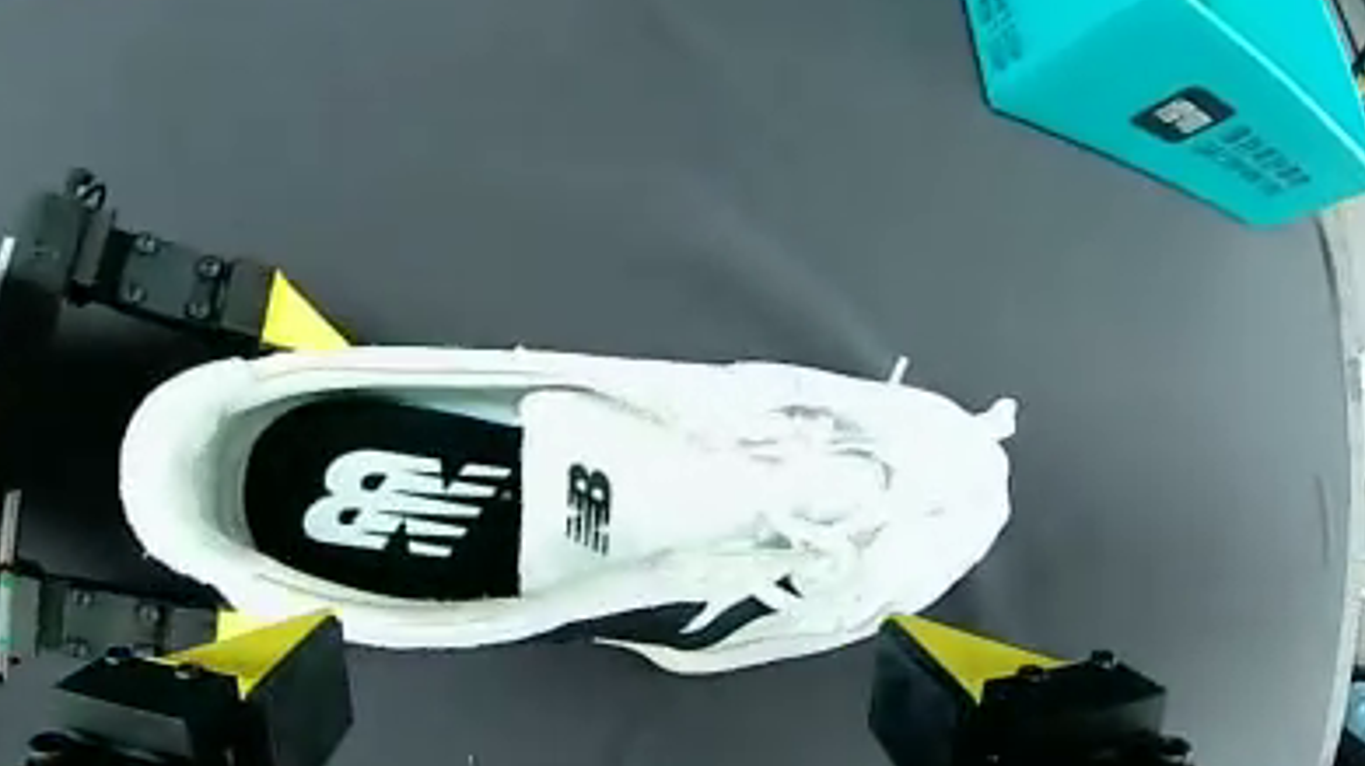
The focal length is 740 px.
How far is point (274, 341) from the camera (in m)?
0.19
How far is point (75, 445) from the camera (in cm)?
21.4
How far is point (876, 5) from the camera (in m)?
0.34
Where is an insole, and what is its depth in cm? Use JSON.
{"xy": [376, 494], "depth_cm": 20.3}
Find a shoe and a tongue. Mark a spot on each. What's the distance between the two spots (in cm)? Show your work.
Shoe: pixel (712, 519), depth ≈ 18.5 cm
Tongue: pixel (617, 491), depth ≈ 17.8 cm
Gap in the image plane ≈ 2.6 cm
Depth gap = 18.5 - 17.8 = 0.7 cm
Straight-line distance = sqrt(gap in the image plane^2 + depth gap^2) = sqrt(2.6^2 + 0.7^2) = 2.7 cm
